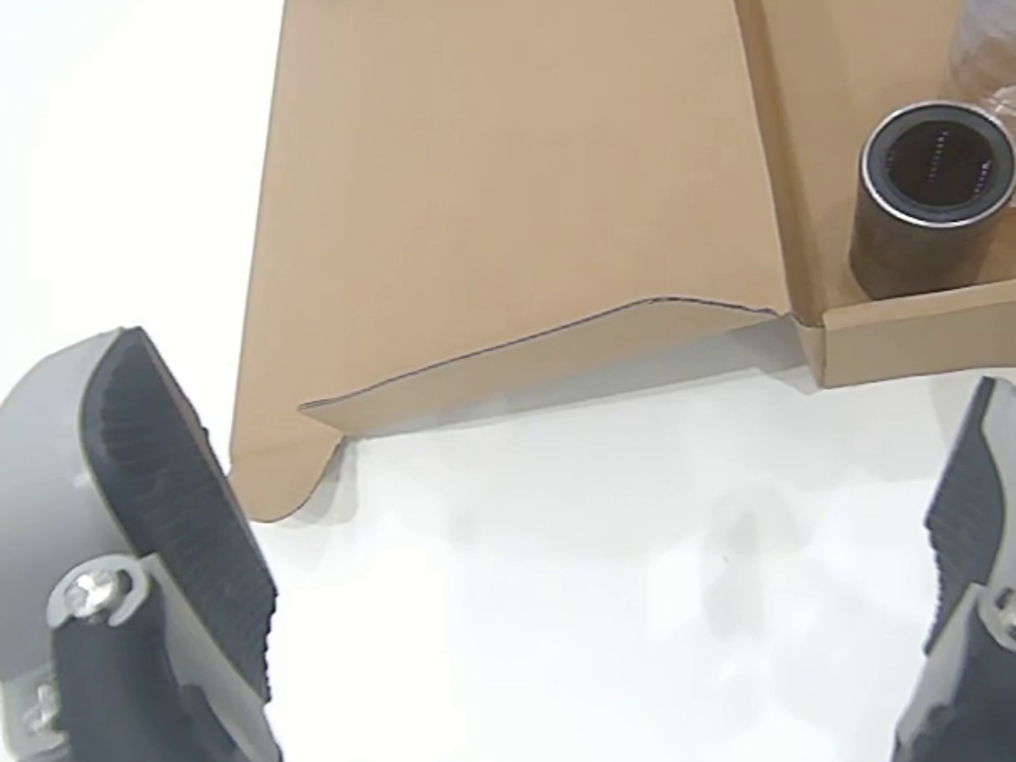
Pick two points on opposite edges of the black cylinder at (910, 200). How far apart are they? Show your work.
True size ~ 4.6 cm
Edge pixels: (856, 194), (1002, 211)
Apparent size = sqrt((1002 - 856)**2 + (211 - 194)**2) = 147 px
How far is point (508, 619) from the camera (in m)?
0.322
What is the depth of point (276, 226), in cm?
42.3
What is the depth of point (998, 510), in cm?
10.0
